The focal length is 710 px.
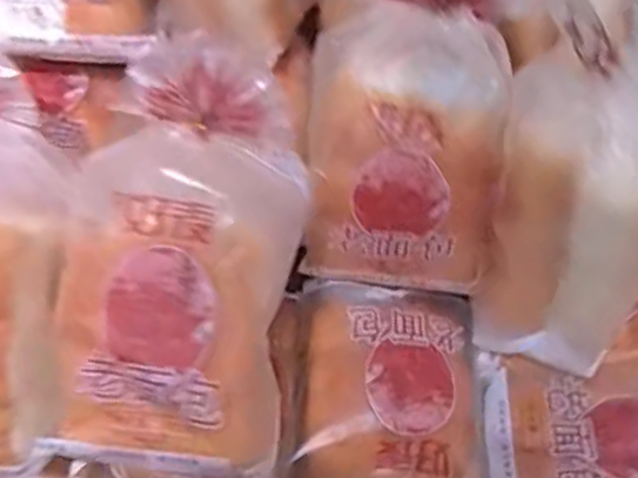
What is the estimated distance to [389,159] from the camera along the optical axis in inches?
18.39

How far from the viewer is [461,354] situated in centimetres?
55.4

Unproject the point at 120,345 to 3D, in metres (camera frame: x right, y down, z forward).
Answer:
(-0.117, 0.063, 0.416)

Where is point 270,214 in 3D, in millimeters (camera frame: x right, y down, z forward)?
(-32, -16, 472)

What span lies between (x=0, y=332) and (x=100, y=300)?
2.45 inches

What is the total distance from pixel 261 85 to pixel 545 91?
0.18 metres

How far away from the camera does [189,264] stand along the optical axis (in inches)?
16.20

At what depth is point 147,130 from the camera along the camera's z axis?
44.2 centimetres

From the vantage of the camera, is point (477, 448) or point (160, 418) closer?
point (160, 418)

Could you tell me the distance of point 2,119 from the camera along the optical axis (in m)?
0.43

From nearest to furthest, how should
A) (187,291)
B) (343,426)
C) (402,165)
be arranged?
(187,291) < (402,165) < (343,426)

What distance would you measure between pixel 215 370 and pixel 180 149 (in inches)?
5.49

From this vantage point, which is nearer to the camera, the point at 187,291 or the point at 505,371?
the point at 187,291

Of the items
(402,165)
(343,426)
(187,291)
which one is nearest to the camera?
(187,291)

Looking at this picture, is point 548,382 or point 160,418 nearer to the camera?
point 160,418

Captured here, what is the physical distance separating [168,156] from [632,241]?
29.7 centimetres

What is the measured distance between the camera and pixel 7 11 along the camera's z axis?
1.617 feet

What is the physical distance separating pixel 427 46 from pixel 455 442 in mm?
270

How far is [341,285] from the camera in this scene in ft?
1.92

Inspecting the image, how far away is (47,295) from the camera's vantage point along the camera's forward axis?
430mm

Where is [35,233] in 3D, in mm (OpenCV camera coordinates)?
(-170, -4, 424)

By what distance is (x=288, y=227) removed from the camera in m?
0.48

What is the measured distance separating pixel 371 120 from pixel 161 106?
0.451 ft
